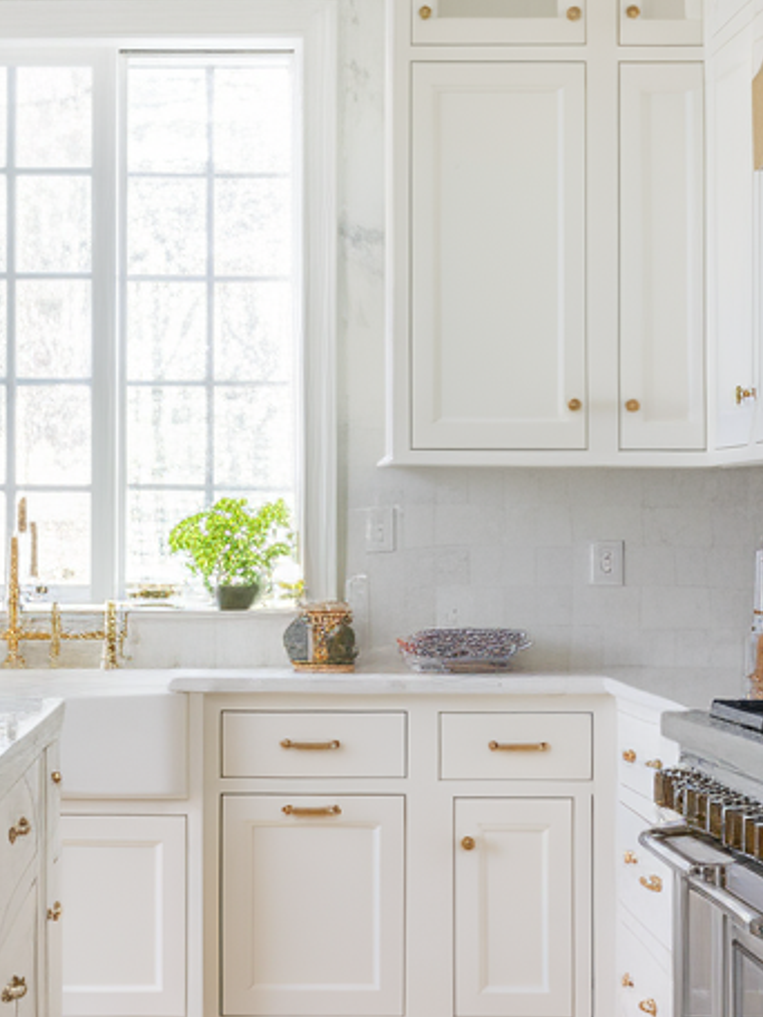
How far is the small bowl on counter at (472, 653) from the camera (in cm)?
508.6
